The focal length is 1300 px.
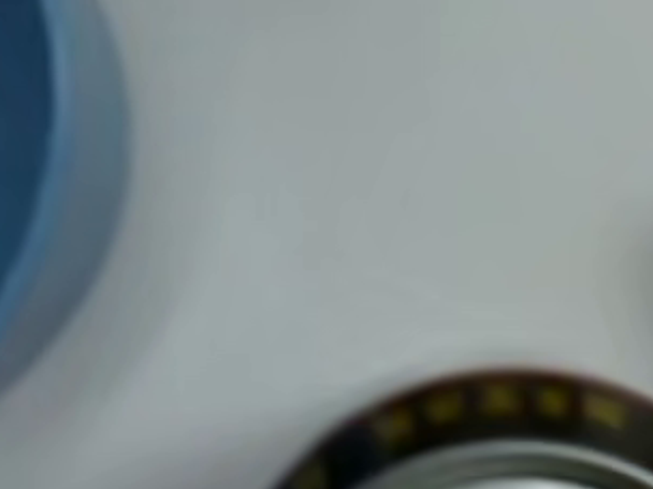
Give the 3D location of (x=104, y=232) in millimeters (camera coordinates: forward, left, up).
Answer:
(226, 37, 2)

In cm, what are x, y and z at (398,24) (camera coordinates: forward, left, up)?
(22.9, -1.3, 3.9)

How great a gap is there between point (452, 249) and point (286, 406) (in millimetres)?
40

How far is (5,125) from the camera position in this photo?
0.781ft

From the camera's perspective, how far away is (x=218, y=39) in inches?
9.20

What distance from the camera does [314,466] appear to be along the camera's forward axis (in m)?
0.12

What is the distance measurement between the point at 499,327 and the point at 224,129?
6.0 centimetres

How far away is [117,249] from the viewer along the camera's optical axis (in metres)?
0.23

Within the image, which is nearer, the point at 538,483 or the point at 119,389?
the point at 538,483

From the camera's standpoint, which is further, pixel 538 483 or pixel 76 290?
pixel 76 290

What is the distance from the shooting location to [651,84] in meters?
0.22

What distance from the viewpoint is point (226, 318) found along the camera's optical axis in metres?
0.23

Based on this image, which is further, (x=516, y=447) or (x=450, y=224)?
(x=450, y=224)

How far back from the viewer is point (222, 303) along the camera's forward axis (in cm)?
23.1

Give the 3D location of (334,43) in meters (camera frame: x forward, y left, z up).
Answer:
(0.230, -0.001, 0.035)

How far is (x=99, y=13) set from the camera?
22.7 centimetres

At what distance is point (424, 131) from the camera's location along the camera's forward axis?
0.746ft

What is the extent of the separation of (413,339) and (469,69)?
48 millimetres

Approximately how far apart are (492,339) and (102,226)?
0.07 m

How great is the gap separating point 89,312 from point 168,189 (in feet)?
0.08

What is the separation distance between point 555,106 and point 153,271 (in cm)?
7.6
